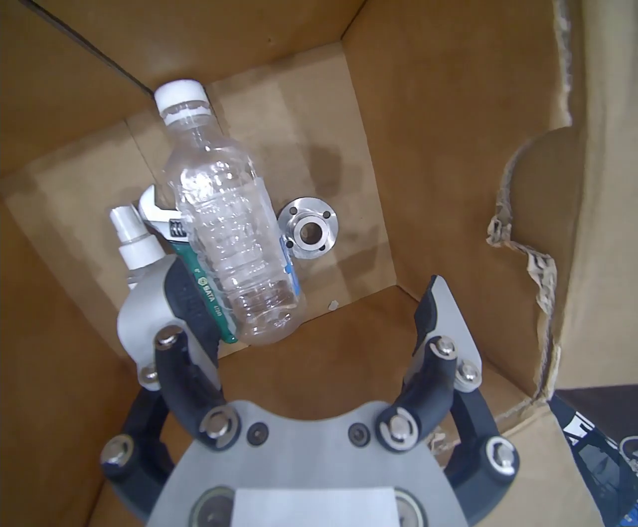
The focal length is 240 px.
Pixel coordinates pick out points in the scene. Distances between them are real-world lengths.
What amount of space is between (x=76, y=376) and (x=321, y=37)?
32.0 cm

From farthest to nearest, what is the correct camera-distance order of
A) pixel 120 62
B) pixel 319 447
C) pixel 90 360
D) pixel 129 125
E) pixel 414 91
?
pixel 90 360 → pixel 129 125 → pixel 414 91 → pixel 120 62 → pixel 319 447

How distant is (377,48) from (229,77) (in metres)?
0.10

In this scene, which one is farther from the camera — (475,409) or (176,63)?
(176,63)

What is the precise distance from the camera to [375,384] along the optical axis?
0.17 meters

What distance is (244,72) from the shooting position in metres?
0.17

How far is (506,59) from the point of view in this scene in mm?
77

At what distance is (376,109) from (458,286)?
5.50 inches

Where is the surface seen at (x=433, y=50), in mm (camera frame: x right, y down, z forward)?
(59, -102, 105)

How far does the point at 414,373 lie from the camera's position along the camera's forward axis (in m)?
0.07

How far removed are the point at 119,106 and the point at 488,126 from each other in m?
0.21

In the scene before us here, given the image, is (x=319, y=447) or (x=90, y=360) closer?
(x=319, y=447)

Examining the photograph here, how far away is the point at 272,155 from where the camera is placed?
0.641 feet

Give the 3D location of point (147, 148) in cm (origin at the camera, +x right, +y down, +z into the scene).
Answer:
(-12.3, -8.9, 17.5)

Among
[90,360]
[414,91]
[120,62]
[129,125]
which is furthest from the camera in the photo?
[90,360]

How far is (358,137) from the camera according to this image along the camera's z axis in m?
0.20

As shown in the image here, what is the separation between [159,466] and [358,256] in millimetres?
211

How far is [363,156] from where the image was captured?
0.21 meters

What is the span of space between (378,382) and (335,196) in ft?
0.51

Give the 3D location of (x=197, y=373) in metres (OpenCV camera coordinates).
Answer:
(-0.034, 0.033, 0.071)

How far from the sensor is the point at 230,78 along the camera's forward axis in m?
0.17

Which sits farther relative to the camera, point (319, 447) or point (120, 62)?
point (120, 62)

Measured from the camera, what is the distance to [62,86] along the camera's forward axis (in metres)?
0.10
